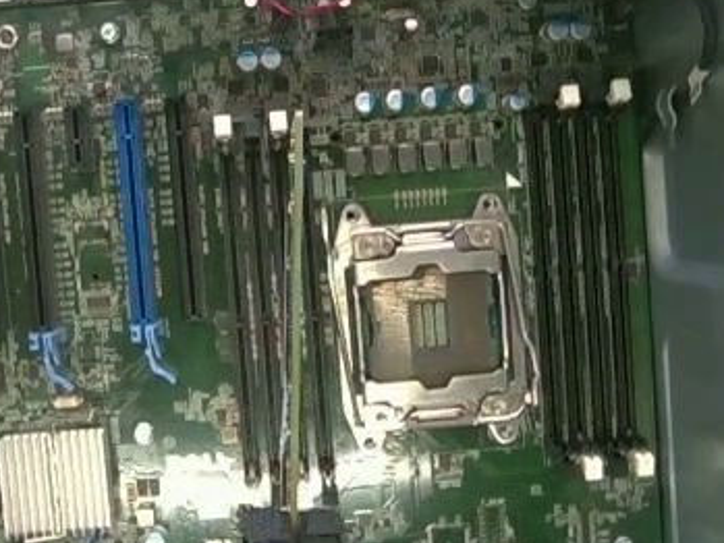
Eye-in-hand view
How far is the spot at 328,419 located from the spot at 98,326? Measure in cm. A rough figure will do.
Answer: about 10 cm
Quick one: depth of the spot at 98,326? Measure in cm. A rough figure will do.
Answer: about 33 cm
How far off is the spot at 660,170 from whoever took this picture? Measure in cm. A rough figure will do.
Answer: about 34 cm
Along the viewing direction, how far away is the spot at 150,539? Measure in cm. A rough figure will do.
Answer: about 33 cm
Estimate the distance from the camera to the spot at 494,173. Measure in cm. A rough figure will do.
Answer: about 34 cm
I need to know if the spot at 328,419 is closer than 14 cm to the camera.
Answer: no
What distance separates the spot at 627,98 from the camera? Measure in cm. A rough figure will do.
Answer: about 33 cm
From where this photo was taken, how far away is the spot at 220,9? Measure in cm. A rough figure will do.
Answer: about 32 cm
